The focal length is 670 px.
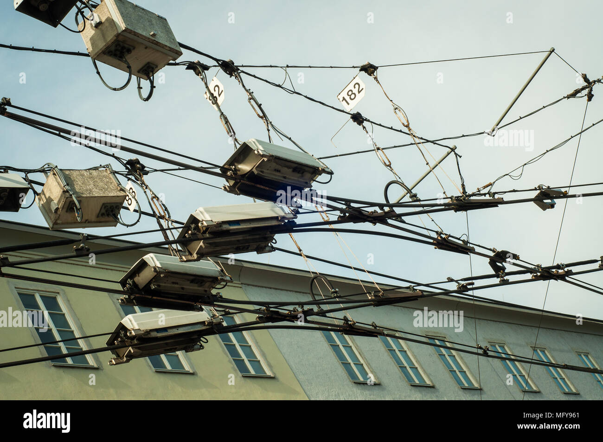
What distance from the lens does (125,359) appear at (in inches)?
342

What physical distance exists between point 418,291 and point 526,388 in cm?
1263

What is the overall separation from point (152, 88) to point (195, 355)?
755cm

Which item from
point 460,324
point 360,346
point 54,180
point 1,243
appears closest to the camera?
point 54,180

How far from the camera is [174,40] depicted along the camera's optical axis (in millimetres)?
7668

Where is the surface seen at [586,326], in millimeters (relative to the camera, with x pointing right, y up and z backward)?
(11487, -4250, -26906)

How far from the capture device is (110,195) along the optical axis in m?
7.88

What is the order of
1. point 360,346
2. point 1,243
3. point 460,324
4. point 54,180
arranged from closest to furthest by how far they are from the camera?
1. point 54,180
2. point 1,243
3. point 360,346
4. point 460,324

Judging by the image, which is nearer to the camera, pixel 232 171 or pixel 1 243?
pixel 232 171

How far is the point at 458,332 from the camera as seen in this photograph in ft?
70.3

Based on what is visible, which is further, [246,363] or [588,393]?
[588,393]

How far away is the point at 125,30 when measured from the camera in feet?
23.3

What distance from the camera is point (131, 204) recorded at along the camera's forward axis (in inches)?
354

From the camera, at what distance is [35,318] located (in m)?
12.2

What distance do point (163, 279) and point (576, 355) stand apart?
70.4 feet

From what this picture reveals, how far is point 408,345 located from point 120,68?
44.7ft

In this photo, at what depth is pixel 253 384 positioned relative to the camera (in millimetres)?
14250

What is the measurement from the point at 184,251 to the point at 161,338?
120cm

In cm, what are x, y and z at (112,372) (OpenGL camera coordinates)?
(-350, -280, -1230)

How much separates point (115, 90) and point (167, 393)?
7180 mm

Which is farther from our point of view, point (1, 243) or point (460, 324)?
point (460, 324)

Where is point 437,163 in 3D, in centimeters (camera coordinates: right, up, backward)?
(231, 97, -1133)

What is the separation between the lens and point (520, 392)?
68.9 ft
